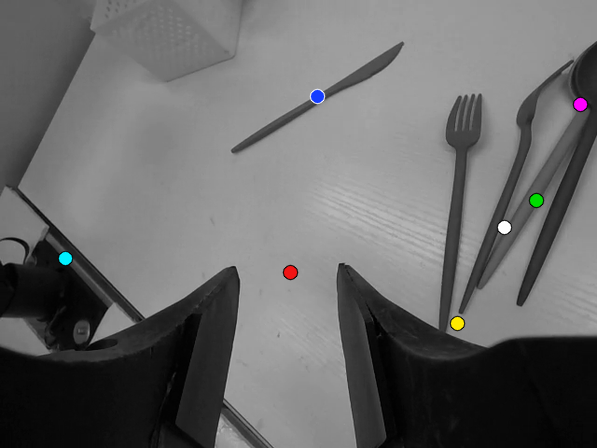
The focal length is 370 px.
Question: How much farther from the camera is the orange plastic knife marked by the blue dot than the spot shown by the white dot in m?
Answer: about 0.099 m

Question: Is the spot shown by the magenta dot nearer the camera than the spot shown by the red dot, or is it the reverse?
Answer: the spot shown by the magenta dot

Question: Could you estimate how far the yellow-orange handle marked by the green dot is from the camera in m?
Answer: about 0.232 m

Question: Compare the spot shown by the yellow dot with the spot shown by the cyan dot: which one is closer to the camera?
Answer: the spot shown by the yellow dot

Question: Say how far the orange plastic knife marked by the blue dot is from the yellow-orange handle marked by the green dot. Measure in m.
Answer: about 0.202 m

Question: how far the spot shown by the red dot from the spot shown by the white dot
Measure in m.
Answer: about 0.164 m

